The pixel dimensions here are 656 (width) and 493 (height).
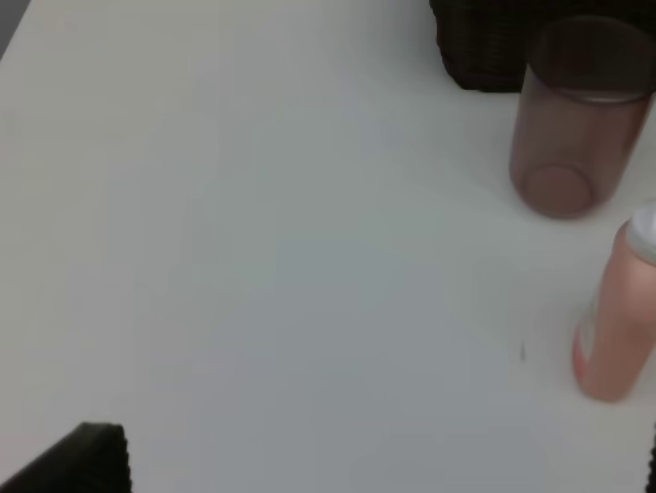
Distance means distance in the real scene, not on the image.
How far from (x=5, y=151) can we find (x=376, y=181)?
9.13 inches

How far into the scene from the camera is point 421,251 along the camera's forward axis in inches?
17.93

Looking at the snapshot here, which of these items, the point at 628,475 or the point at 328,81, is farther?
the point at 328,81

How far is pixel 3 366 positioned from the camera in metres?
0.424

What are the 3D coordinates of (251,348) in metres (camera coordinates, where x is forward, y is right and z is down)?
(0.425, -0.040, 0.054)

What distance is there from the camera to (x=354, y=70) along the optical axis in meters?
0.542

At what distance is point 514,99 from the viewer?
523mm

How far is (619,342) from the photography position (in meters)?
0.354

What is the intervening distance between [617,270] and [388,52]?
26.9cm

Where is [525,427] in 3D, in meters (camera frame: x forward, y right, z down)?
(0.393, 0.097, 0.089)

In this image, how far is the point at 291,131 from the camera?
513 mm

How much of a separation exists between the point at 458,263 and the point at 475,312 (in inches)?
1.27

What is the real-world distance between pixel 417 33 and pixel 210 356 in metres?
0.278

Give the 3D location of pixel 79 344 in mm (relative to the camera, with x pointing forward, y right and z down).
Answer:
(430, -130, 51)

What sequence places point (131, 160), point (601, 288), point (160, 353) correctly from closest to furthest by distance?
point (601, 288)
point (160, 353)
point (131, 160)

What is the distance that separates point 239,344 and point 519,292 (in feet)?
0.507

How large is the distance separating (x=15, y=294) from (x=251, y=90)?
0.196m

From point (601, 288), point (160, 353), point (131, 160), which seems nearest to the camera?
point (601, 288)

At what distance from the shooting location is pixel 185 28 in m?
0.574

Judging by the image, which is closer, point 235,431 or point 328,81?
point 235,431

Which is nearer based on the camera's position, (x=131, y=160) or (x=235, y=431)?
(x=235, y=431)

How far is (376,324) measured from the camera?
43.0cm

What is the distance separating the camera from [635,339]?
0.349 metres
